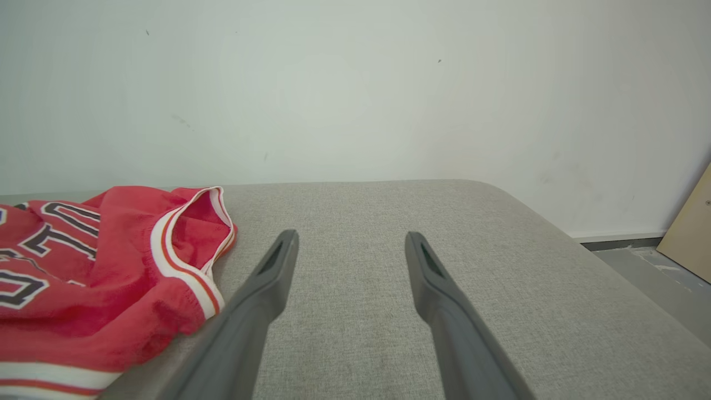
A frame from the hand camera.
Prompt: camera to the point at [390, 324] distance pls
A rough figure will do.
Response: approximately 21 cm

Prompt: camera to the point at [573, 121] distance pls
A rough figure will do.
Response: approximately 66 cm

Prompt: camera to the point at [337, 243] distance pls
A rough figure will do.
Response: approximately 30 cm

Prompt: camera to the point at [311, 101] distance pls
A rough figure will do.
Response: approximately 58 cm

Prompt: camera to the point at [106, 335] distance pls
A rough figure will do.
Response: approximately 15 cm

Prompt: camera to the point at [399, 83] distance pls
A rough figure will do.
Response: approximately 58 cm

